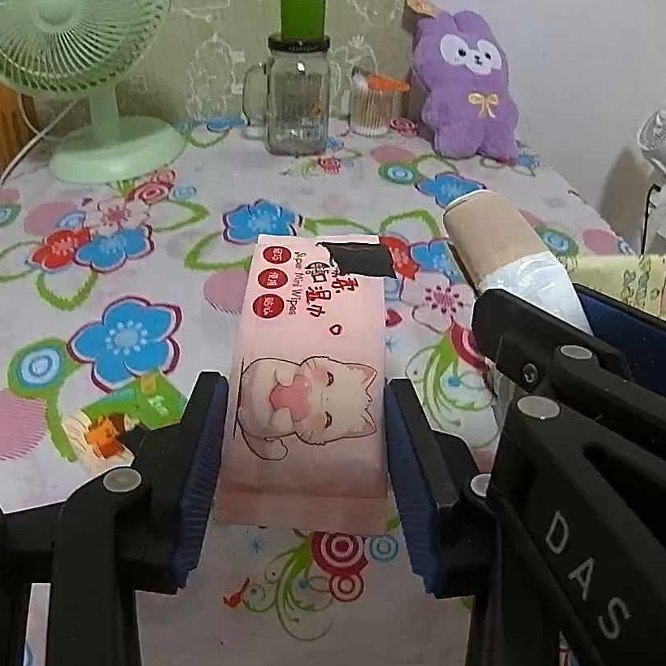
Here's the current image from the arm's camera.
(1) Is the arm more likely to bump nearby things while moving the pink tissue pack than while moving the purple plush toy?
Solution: No.
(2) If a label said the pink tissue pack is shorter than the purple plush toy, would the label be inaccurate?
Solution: No.
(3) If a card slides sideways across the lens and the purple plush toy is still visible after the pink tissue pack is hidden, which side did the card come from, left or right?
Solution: Left.
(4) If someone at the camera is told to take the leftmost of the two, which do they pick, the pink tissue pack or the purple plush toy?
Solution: The pink tissue pack.
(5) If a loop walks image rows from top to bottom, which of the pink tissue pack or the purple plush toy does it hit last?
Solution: The pink tissue pack.
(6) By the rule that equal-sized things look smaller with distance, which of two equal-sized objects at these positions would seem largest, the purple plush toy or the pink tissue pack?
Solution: The pink tissue pack.
